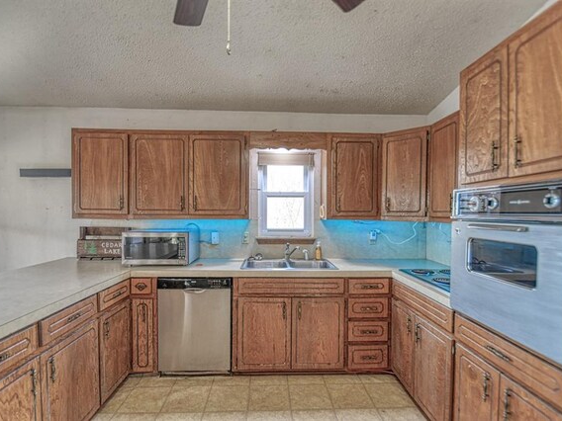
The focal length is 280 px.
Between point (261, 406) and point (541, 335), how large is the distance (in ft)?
5.78

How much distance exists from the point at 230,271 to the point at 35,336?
129 centimetres

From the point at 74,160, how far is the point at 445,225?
3.51m

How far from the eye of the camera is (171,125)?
2919 mm

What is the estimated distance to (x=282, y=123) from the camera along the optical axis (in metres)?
2.99

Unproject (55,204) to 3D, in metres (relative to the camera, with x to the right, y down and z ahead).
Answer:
(-2.34, -0.07, 2.84)

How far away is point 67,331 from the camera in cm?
159

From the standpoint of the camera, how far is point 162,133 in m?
2.57

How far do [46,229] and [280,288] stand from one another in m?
2.51

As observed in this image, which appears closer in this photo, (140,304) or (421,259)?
(140,304)

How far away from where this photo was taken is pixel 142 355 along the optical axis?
2.31 metres

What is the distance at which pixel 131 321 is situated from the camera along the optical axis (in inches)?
90.5

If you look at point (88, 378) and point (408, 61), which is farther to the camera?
point (408, 61)

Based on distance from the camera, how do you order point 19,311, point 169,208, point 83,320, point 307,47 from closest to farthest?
point 19,311, point 83,320, point 307,47, point 169,208

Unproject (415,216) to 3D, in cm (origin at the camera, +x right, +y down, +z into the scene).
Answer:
(118, 6, 252)

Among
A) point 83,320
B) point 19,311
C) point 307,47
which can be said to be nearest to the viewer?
point 19,311

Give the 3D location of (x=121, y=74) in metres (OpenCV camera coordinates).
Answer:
(-1.38, -1.17, 2.37)

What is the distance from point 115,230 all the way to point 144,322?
106 cm

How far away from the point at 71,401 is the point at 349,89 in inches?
122

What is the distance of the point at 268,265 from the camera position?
2.89 metres

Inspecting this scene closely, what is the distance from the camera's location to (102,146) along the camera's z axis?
253 cm

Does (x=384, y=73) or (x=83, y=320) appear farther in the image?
(x=384, y=73)

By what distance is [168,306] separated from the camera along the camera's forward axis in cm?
233
